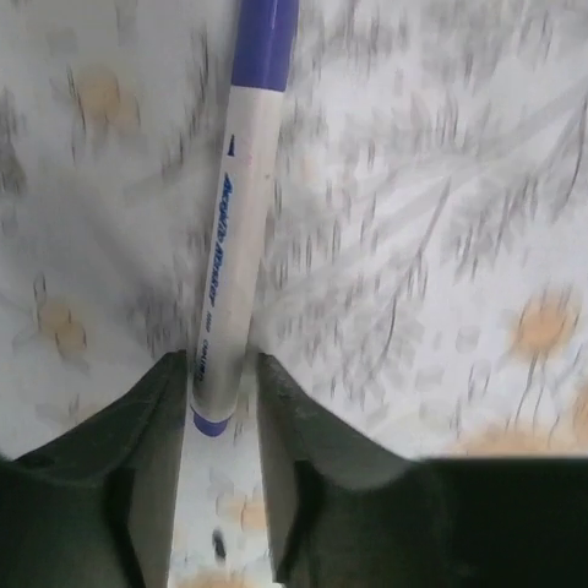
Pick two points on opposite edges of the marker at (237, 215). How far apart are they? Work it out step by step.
Physical size: about 1.3 cm
Opposite edges: (214, 212), (266, 219)
Size in the image = sqrt((266 - 214)^2 + (219 - 212)^2) = 52 px
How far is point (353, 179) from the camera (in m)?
0.133
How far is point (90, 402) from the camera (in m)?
0.158
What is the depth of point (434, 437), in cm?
16.0
